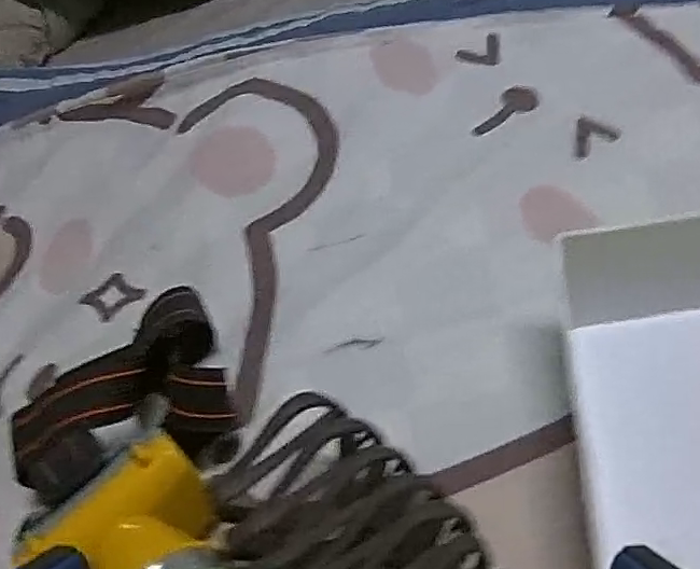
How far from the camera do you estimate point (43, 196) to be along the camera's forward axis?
0.453 m

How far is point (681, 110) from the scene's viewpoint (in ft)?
1.234

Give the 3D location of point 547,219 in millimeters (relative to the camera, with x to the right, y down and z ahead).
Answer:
(89, -30, 356)

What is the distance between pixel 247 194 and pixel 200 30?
10.15 inches

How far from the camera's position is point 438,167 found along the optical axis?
1.261 feet

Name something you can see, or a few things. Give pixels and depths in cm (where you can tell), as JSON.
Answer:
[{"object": "yellow headlamp", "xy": [135, 507], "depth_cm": 26.2}, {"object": "brown coiled cord", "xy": [362, 527]}]

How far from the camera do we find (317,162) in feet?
1.324

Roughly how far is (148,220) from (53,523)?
0.196m

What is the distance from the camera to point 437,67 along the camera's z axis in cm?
41.9

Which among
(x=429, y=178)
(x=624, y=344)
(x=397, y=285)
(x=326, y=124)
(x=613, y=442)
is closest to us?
(x=613, y=442)

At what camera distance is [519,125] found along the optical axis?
389 mm

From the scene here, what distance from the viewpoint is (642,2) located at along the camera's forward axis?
0.423 m

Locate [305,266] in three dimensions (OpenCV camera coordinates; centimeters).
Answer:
(-2.0, -0.8, 36.8)

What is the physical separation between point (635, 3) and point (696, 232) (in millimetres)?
205

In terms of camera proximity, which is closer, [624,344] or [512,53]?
[624,344]

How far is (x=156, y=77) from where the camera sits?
0.459m

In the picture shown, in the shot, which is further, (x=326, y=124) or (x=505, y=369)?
(x=326, y=124)

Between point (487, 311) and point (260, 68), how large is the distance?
207 mm
